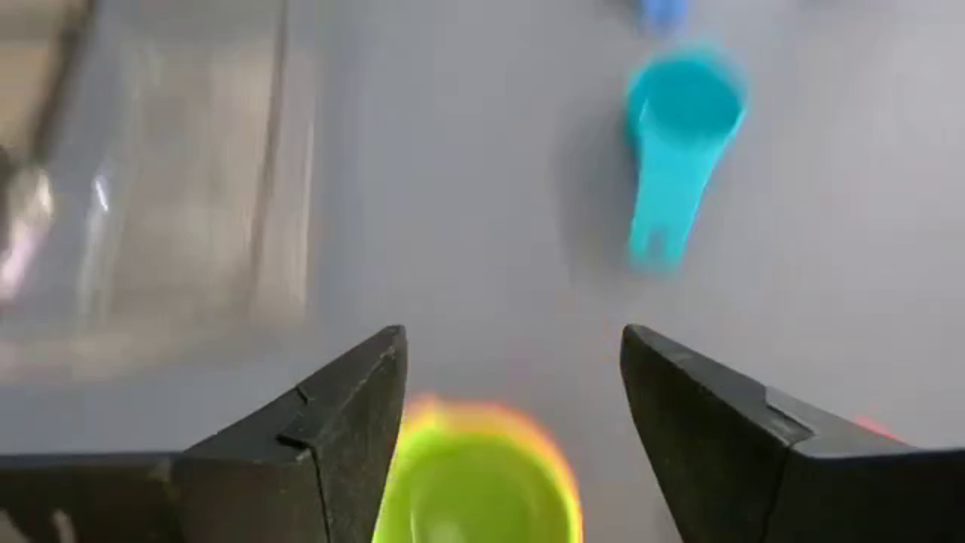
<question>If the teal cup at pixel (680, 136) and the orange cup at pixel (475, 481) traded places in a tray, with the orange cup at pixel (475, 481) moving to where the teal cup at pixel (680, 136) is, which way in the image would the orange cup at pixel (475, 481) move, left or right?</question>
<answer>right</answer>
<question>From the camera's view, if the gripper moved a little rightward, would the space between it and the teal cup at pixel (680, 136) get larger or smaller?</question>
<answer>smaller</answer>
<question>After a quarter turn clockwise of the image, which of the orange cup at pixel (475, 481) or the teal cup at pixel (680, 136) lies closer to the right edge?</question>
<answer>the teal cup</answer>
